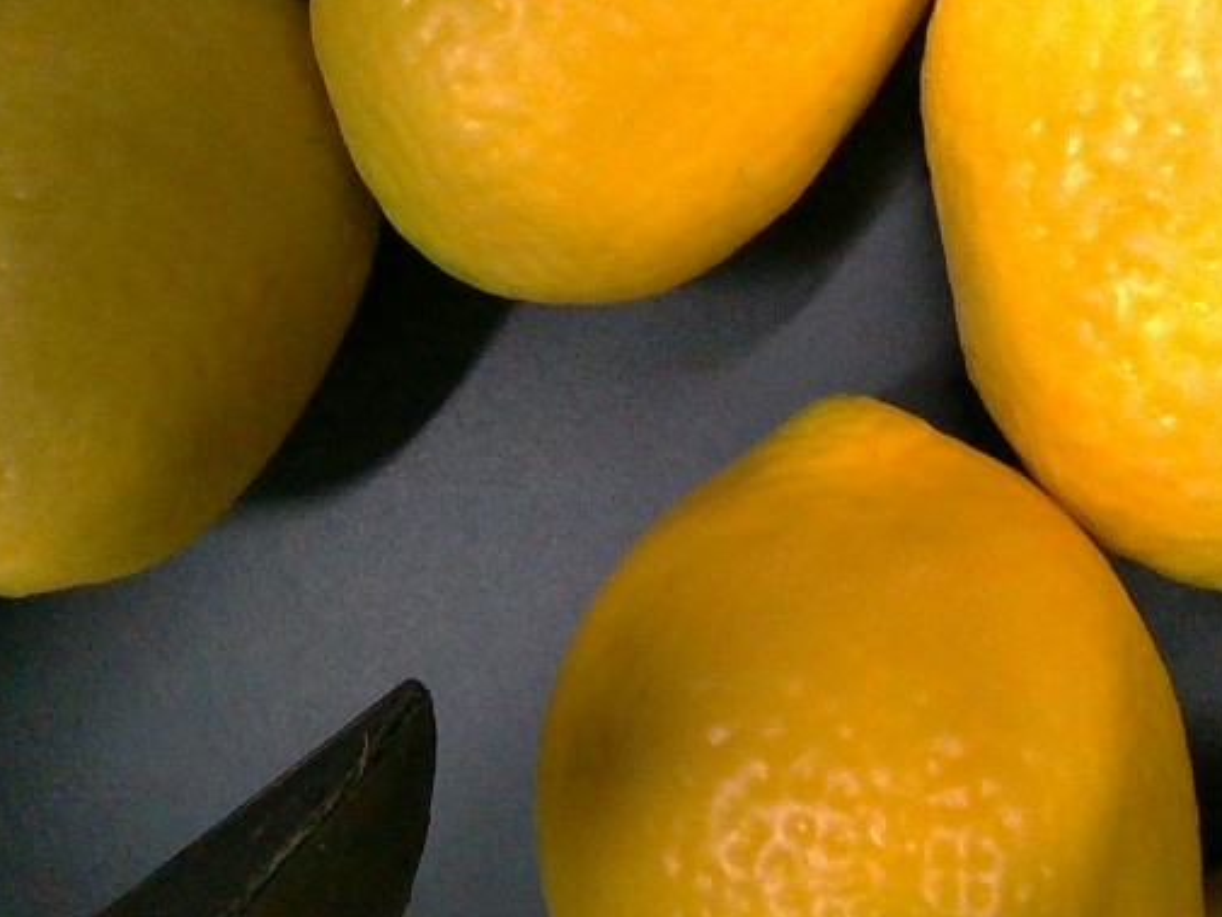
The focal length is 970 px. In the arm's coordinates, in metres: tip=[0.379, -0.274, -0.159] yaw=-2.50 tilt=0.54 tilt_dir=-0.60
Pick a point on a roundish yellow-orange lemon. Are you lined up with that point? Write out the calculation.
Roundish yellow-orange lemon: at (869, 760)
Where the gripper would land: (826, 723)
Error right in the image ~ 0.006 m
Error up in the image ~ 0.004 m
Image right, in the arm's axes = (cos(yaw), sin(yaw)) = (cos(-2.50), sin(-2.50)) = (-0.801, -0.598)
Image up, in the arm's axes = (-sin(yaw), cos(yaw)) = (0.598, -0.801)
Move = error right * image right + error up * image up = 0.006 * (-0.801, -0.598) + 0.004 * (0.598, -0.801) = (-0.002, -0.007) m
Target = tip + move = (0.379, -0.274) + (-0.002, -0.007) = (0.377, -0.281) m
Distance to move = sqrt((-0.002)**2 + (-0.007)**2) = 0.007 m
Lined up (within 0.02 m)? 0.007 < 0.02, so yes
